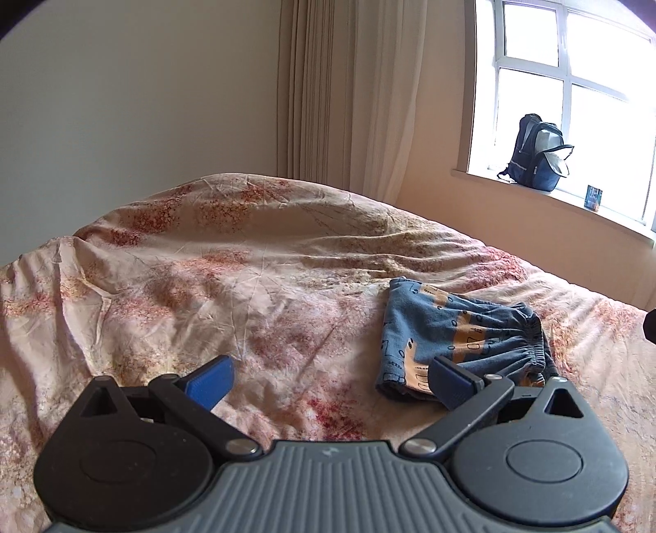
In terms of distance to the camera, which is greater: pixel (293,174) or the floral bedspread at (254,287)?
I'd go with pixel (293,174).

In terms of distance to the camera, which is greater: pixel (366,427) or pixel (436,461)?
I'd go with pixel (366,427).

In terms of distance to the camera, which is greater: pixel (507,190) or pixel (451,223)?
I'd go with pixel (451,223).

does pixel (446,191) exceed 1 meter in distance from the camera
Yep.

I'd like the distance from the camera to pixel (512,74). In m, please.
About 1.57 meters from the camera.

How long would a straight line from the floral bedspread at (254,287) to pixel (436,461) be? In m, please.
Straight line: 0.40 meters.

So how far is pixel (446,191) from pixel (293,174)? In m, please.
They're about 1.09 meters apart.

